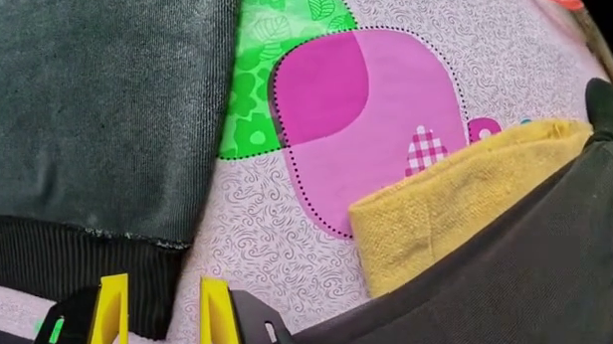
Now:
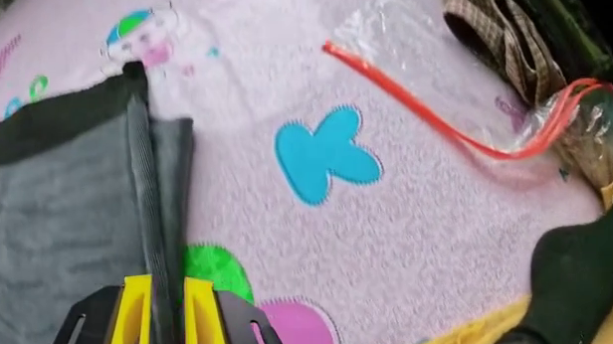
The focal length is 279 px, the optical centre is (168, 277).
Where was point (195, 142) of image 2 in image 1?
out of view
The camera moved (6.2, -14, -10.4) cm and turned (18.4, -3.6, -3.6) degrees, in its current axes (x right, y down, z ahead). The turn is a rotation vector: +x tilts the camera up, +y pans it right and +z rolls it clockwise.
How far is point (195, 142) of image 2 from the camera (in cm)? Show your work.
In image 1: out of view, so can't triangulate
Estimated depth ~ 26.9 cm
